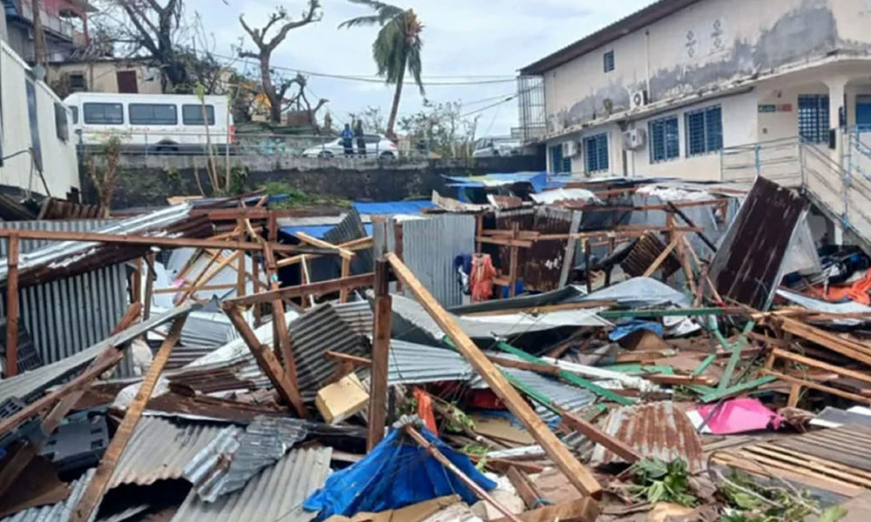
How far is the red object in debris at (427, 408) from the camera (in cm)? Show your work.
Edge pixels: (416, 386), (437, 435)
Real size: about 43.9 cm
Size in pixels = sqrt((437 - 416)^2 + (435 - 386)^2) = 53 px
Focal length: about 720 px
Distance from the camera = focal length * real size / size in pixels = 720 * 43.9 / 53 = 596.4 cm
